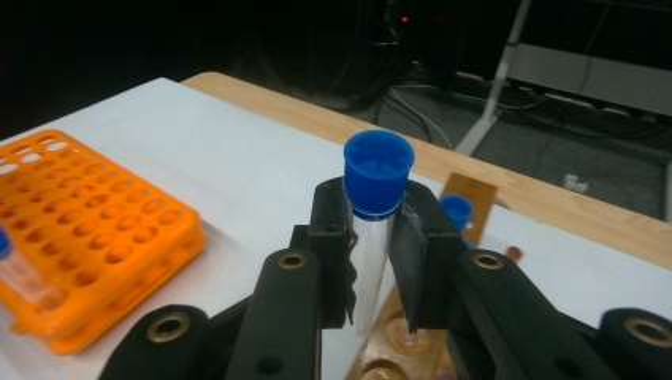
[request] Find the depth of the point at (84, 84).
[reply] roughly 105.3 cm
[request] So how much further back is the point at (274, 178) than the point at (507, 241), then?
[reply] roughly 6.7 cm
[request] the depth at the point at (51, 282)?
[reply] roughly 22.4 cm
[request] camera-to-point at (89, 344) minus camera-to-point at (298, 304)?
[reply] roughly 17.6 cm
[request] Guess how far the point at (492, 108) is from the lens.
[reply] roughly 158.4 cm
